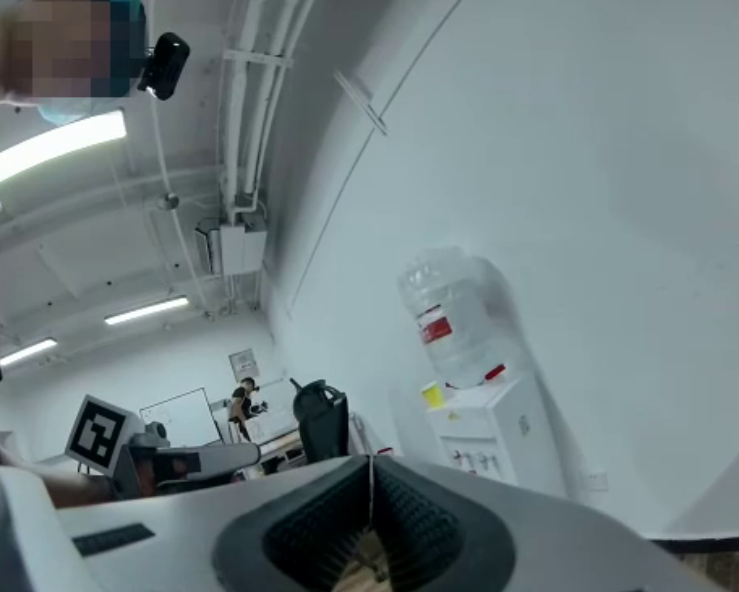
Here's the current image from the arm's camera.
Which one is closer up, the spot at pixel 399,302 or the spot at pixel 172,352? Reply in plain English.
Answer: The spot at pixel 399,302, it seems.
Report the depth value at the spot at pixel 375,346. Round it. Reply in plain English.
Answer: It's about 1.6m away.
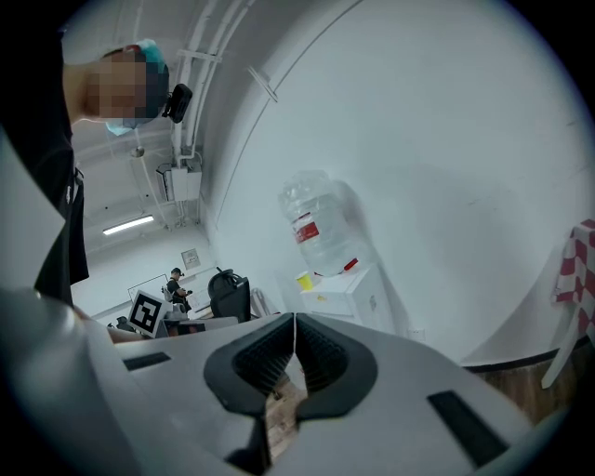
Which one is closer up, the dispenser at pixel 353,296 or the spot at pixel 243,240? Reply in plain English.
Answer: The dispenser at pixel 353,296, it seems.
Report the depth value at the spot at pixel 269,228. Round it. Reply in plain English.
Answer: It's about 1.3m away.
